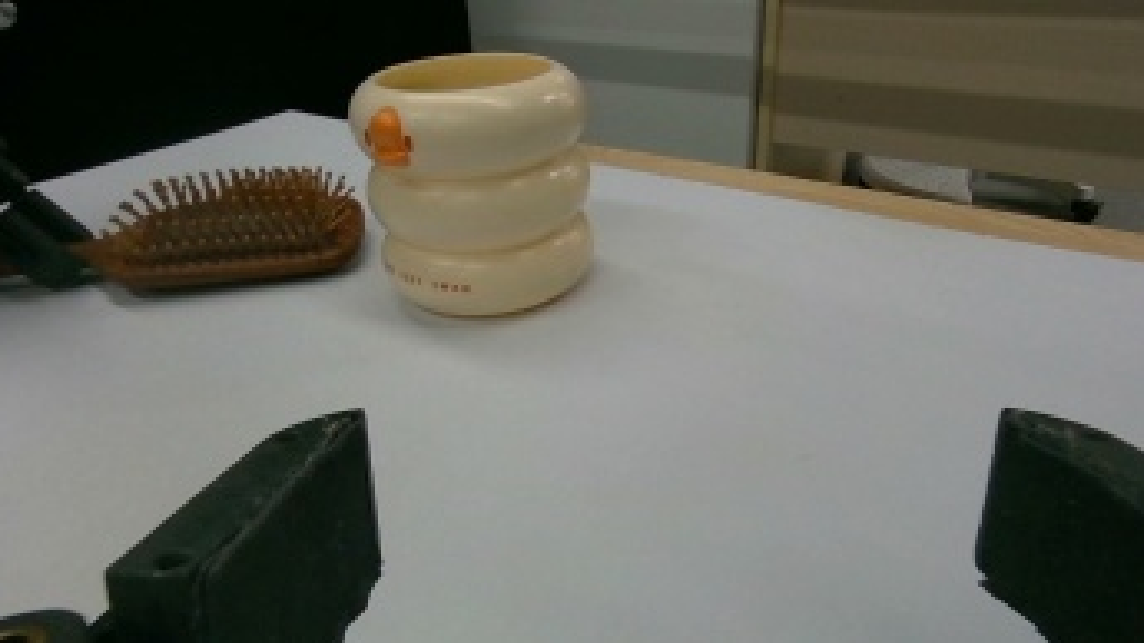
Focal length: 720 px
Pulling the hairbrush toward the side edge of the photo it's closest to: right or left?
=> left
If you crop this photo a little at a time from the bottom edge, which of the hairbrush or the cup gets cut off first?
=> the hairbrush
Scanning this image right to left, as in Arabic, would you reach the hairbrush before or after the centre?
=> after
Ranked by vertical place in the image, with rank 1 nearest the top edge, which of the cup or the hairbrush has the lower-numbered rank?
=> the cup
